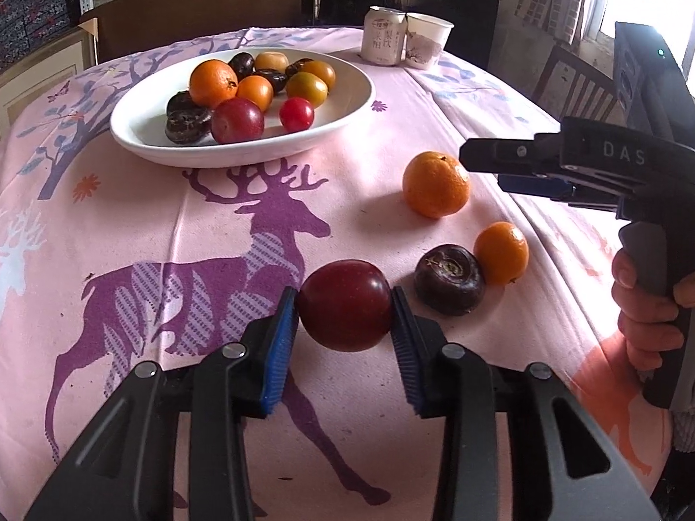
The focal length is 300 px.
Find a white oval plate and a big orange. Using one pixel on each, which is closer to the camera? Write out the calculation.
White oval plate: at (152, 135), depth ≈ 22.2 cm
Big orange: at (436, 183), depth ≈ 17.7 cm
Depths: 17.7 < 22.2
Closer to the camera: big orange
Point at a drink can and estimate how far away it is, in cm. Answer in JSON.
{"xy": [383, 34], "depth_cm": 37.0}
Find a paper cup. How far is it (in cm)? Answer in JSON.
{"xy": [426, 39], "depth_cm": 37.0}
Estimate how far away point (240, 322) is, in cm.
13.7
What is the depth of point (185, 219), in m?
0.17
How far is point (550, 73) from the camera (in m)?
0.64
